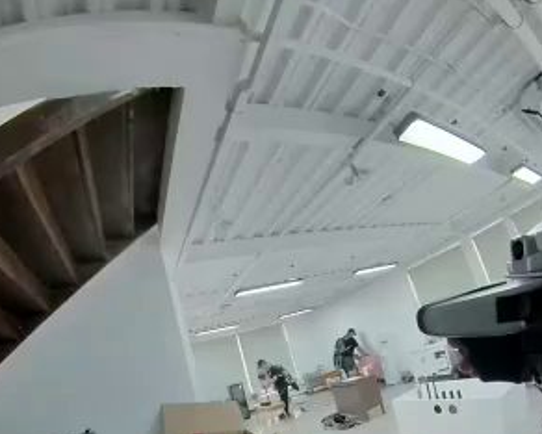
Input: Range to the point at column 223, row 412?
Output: The point at column 223, row 412 sits about 1.54m away.
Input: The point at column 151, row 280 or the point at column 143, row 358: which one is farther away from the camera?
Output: The point at column 151, row 280 lies farther out.
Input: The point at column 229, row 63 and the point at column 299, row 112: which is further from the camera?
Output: The more distant is the point at column 299, row 112.
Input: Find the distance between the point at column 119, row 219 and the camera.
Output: It's roughly 1.68m from the lens.
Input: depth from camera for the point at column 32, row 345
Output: Estimated at 1.23m.
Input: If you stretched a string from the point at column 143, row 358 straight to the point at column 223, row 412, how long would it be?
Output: roughly 0.67m
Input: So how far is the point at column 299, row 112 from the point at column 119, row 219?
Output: Close to 1.30m.
